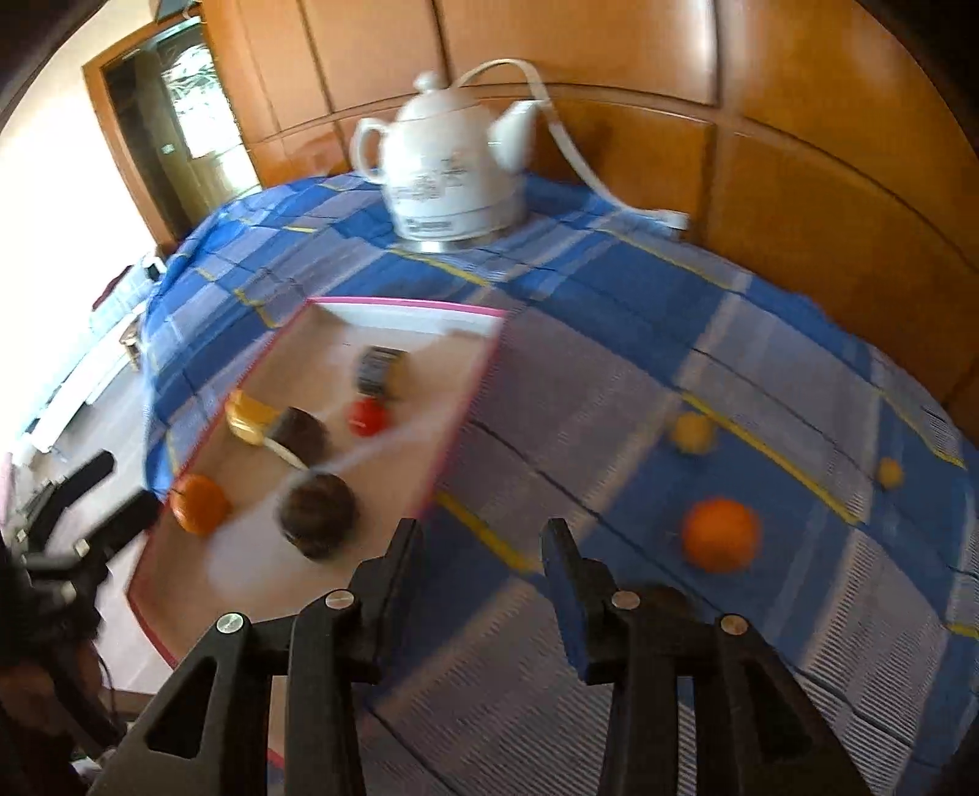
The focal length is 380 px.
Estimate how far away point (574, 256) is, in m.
0.328
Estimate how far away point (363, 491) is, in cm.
21.5
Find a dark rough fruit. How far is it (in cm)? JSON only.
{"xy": [317, 512], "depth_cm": 18.2}
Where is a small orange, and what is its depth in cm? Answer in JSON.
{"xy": [722, 531], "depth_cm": 14.8}
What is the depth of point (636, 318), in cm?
27.2
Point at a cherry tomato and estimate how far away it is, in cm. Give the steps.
Location: (368, 416)
Edges: (348, 426), (384, 406)
Span in pixels = sqrt((384 - 348)^2 + (426 - 406)^2) = 41 px
Real span ≈ 2.6 cm
Depth = focal length * real span / span in pixels = 380 * 2.6 / 41 = 24.1 cm
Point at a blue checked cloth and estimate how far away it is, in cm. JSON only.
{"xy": [627, 327], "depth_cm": 26.7}
